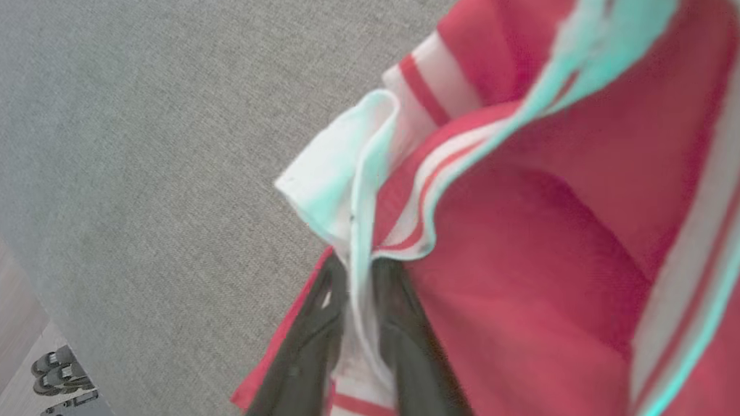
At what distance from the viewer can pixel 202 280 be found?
0.154 metres

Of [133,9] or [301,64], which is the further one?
[133,9]

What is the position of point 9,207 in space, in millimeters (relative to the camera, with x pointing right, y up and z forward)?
(-229, 1, 212)

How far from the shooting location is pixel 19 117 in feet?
0.765

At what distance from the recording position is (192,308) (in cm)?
15.4

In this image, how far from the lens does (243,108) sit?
0.540ft

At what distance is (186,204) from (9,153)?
0.171 metres

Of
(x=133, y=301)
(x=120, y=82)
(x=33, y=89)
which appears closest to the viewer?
(x=133, y=301)

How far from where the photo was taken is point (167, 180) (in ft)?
0.563

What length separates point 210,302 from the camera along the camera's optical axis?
150 millimetres

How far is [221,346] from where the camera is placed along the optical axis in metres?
0.145

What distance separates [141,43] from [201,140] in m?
0.084

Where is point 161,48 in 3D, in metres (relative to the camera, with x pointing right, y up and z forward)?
(-0.113, 0.087, 0.193)

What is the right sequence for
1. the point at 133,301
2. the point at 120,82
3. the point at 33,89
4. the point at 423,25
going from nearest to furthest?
1. the point at 423,25
2. the point at 133,301
3. the point at 120,82
4. the point at 33,89

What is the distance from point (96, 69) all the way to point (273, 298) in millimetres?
188

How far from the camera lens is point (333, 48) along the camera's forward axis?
0.156 metres

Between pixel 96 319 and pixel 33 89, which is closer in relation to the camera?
pixel 96 319

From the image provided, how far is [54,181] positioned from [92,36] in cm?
9.4

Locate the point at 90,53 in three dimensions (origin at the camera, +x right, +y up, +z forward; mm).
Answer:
(-173, 96, 216)

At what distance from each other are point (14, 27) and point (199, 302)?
0.287 m

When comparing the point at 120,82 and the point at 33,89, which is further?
the point at 33,89

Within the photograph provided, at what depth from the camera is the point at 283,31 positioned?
16.8 cm

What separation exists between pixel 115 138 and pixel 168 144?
1.67 inches
